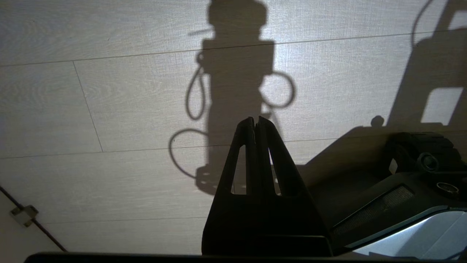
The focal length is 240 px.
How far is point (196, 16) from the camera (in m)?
0.411
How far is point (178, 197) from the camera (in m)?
0.570
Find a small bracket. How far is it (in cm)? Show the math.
Pixel: (24, 214)
Edge pixels: (18, 207), (32, 221)
Apparent span = √((32 - 18)² + (221 - 207)²) = 20 px
Actual span ≈ 4.6 cm
Depth = focal length · actual span / apparent span = 240 · 4.6 / 20 = 55.2 cm
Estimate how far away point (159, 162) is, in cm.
53.1
